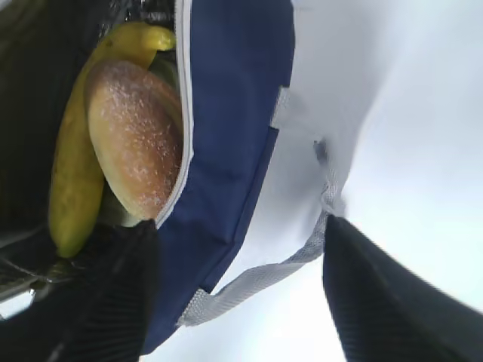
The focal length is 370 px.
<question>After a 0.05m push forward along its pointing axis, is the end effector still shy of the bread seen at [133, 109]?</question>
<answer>yes</answer>
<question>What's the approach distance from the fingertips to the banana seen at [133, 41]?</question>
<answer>16.2cm</answer>
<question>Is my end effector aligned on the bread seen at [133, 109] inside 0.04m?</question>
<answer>no</answer>
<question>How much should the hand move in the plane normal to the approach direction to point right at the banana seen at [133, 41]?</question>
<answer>6.7cm to the left, 4.7cm up</answer>
